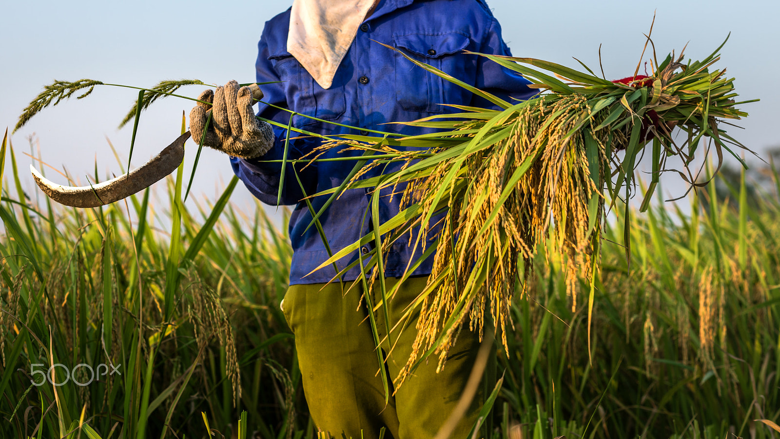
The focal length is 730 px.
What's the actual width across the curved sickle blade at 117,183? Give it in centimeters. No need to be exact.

4 cm.

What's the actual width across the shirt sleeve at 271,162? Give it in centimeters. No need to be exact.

18 cm.

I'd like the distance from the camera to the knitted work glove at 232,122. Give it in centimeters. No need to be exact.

128 cm.

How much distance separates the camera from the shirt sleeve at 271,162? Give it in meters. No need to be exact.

1.38 m.

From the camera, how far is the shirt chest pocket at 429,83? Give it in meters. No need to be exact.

1.44 m.

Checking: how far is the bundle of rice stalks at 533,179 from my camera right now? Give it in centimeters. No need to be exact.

117 cm.

